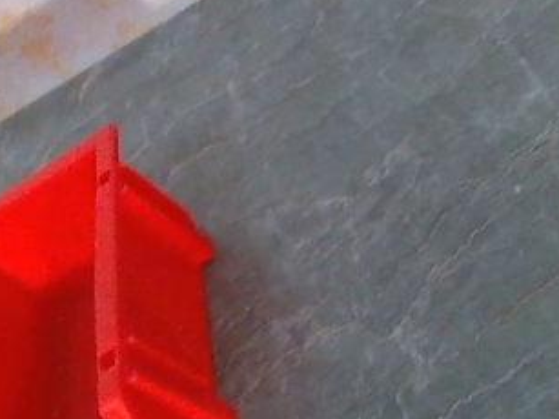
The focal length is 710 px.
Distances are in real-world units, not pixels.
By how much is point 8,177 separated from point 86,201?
19.6 centimetres

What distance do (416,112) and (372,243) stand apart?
0.07m

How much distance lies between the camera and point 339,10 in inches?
16.01

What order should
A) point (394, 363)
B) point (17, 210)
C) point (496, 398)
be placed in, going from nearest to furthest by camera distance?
point (496, 398) → point (394, 363) → point (17, 210)

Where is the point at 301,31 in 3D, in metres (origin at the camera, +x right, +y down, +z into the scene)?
(0.013, -0.106, 0.416)

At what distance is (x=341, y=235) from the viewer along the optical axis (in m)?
0.33

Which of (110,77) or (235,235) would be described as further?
(110,77)

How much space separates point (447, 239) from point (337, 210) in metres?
0.06

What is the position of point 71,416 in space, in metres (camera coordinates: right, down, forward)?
(-0.103, 0.102, 0.357)

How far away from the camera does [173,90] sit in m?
0.46

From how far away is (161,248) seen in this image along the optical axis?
12.79 inches

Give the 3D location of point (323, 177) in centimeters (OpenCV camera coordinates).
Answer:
(2.1, -1.6, 34.8)

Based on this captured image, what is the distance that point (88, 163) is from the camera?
33.3 cm

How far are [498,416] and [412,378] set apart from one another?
3.5 centimetres

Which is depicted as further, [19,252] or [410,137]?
[19,252]

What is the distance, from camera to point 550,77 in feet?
1.00

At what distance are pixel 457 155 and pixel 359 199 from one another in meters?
0.05

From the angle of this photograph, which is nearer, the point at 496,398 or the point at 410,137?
the point at 496,398

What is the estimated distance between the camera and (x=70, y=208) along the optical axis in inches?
14.05

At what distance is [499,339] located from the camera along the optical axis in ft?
0.86

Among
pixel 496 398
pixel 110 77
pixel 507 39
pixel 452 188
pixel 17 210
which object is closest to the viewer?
pixel 496 398

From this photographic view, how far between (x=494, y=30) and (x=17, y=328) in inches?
11.13

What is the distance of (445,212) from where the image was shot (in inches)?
11.84
